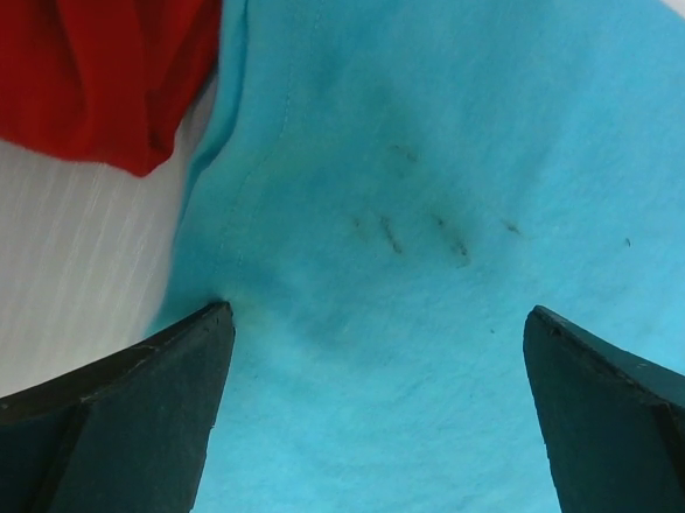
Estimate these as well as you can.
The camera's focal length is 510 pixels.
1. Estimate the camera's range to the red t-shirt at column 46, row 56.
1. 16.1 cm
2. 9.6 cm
2
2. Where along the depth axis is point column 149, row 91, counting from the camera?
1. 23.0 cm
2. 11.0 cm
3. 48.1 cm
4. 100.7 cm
2
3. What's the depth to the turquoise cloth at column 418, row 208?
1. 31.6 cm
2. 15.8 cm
2
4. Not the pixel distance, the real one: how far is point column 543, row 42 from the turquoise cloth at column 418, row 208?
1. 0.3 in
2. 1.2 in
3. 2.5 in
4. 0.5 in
3
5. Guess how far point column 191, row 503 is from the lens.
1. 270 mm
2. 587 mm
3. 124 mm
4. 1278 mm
3
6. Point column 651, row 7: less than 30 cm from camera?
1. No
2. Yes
2
